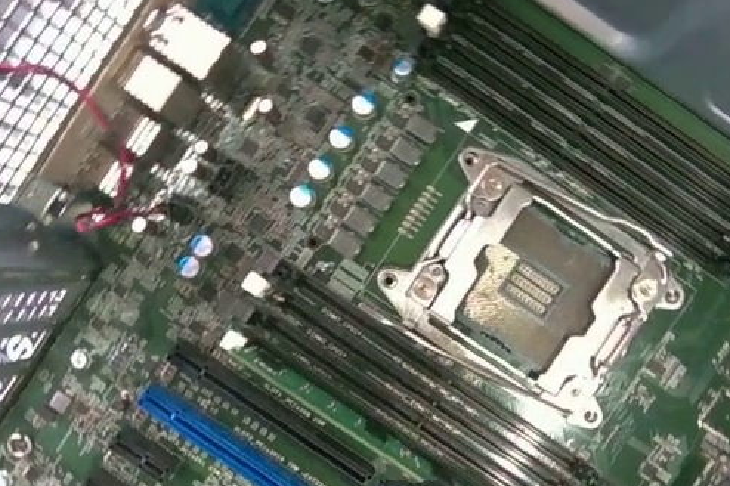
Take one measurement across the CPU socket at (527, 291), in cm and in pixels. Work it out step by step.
Real span ≈ 7.6 cm
Edge pixels: (481, 374), (579, 202)
Span in pixels = √((579 - 481)² + (374 - 202)²) = 198 px
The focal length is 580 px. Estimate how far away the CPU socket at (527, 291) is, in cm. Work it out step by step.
Depth = focal length × real span / span in pixels = 580 × 7.6 / 198 = 22.3 cm
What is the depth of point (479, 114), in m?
0.224
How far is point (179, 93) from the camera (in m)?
0.201
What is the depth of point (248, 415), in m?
0.227
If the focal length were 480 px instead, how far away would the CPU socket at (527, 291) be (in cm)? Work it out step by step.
Depth = focal length × real span / span in pixels = 480 × 7.6 / 198 = 18.4 cm
